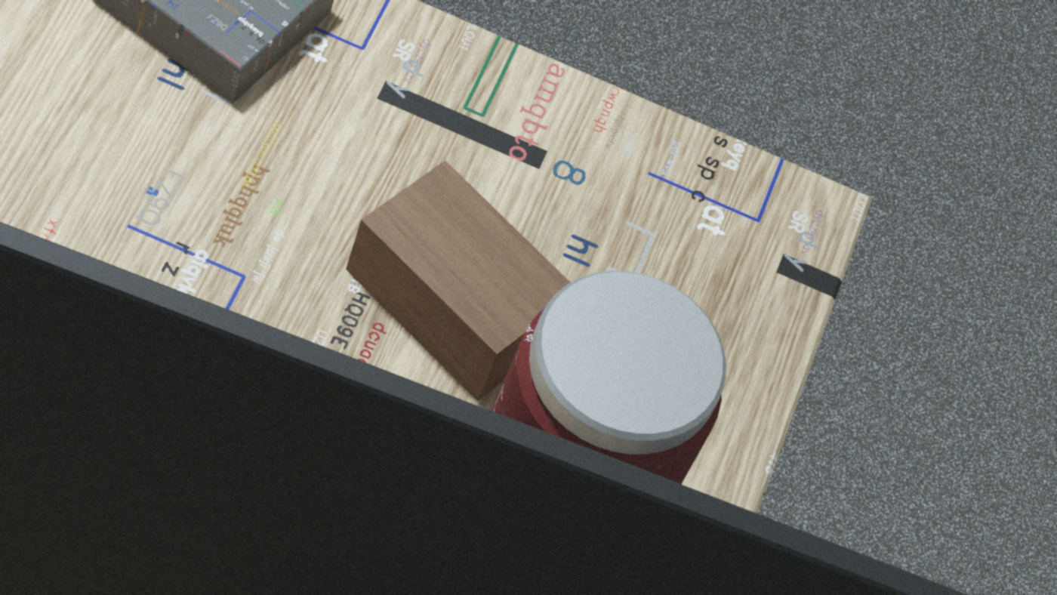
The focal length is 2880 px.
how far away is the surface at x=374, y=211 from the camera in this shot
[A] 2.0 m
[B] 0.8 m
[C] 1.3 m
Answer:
[C]
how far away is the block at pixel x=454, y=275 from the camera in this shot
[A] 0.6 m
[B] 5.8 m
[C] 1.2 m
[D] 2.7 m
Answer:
[C]
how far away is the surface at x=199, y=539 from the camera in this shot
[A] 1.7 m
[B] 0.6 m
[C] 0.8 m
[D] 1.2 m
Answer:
[C]
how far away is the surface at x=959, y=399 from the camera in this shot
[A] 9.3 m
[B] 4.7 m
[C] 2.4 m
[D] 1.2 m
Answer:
[C]
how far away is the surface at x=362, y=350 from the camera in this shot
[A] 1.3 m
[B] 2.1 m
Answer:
[A]
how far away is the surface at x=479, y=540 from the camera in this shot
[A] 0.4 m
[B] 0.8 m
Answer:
[B]
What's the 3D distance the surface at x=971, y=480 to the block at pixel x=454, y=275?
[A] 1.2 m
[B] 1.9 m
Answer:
[A]
